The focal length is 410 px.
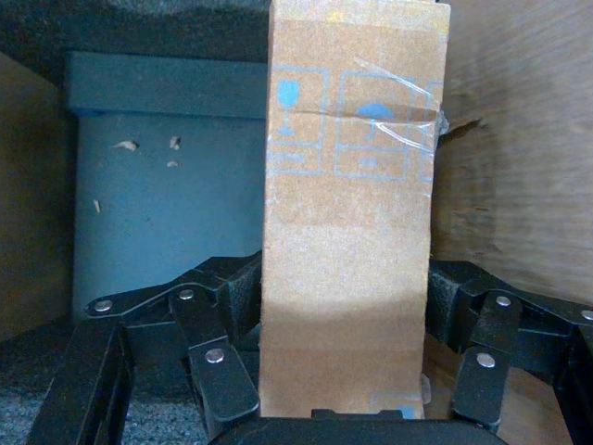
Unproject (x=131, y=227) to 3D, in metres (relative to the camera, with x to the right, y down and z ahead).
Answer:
(-0.130, 0.004, 0.323)

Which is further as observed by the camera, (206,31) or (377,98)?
(206,31)

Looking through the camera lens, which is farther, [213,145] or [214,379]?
[213,145]

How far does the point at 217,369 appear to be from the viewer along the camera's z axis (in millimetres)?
83

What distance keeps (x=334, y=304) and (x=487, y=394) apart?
0.05 metres

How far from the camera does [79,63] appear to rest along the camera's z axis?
0.29 metres

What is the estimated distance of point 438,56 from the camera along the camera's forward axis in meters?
0.12

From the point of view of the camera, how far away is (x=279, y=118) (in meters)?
0.12

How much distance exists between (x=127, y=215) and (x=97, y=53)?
0.12 m

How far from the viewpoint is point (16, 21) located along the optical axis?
25.5cm

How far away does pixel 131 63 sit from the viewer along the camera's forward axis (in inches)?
11.59

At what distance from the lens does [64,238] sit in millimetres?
349

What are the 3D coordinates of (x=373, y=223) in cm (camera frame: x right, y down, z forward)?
(2.3, 0.0, 12.0)

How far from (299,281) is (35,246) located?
0.938 ft

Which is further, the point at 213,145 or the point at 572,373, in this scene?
the point at 213,145

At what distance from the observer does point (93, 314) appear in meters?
0.10

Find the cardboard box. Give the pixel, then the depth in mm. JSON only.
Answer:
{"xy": [347, 212], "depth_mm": 120}

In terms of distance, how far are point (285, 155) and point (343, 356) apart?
6.3cm
